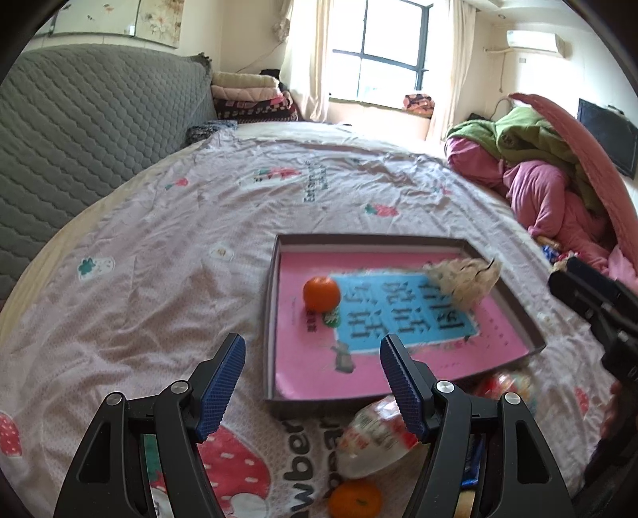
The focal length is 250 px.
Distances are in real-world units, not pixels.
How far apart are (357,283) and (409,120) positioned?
2985 mm

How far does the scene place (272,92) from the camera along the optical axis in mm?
1420

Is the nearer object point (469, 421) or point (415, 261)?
point (469, 421)

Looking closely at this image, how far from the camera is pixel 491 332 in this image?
230 millimetres

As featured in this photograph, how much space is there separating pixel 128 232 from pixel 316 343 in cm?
37.2

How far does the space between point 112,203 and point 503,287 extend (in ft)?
2.59

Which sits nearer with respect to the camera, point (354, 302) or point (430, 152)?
point (354, 302)

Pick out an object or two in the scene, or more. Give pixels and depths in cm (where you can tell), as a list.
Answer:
- blurred red packet [506, 385]: 14.2 cm
- pale sheet [159, 222]: 36.6 cm
- shallow dark-walled box [275, 279]
- orange [321, 293]: 24.3 cm
- blue panel [402, 314]: 25.6 cm

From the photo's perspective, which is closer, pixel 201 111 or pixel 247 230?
pixel 247 230

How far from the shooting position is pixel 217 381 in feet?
0.26

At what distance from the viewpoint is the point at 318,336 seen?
0.23m

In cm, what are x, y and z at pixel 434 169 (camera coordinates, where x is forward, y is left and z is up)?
(73.5, -41.9, 36.5)

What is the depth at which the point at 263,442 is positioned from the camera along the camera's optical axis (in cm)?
14.7

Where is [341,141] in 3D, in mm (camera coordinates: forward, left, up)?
(1002, -120, 601)

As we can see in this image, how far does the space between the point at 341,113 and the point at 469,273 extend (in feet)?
9.10

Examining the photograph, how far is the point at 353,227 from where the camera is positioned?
408 millimetres

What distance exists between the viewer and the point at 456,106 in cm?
209.0

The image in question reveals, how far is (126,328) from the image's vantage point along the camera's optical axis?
207 millimetres
